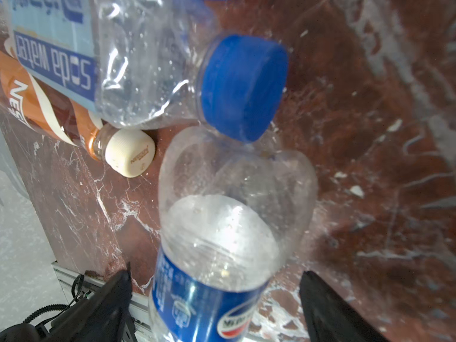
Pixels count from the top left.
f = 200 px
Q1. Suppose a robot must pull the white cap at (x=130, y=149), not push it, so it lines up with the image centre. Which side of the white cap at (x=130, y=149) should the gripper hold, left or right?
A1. right

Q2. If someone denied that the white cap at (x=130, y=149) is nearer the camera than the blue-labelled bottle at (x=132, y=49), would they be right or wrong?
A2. right

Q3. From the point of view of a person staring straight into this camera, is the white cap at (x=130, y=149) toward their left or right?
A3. right

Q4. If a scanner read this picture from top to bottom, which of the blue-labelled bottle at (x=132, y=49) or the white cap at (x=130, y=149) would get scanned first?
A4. the blue-labelled bottle

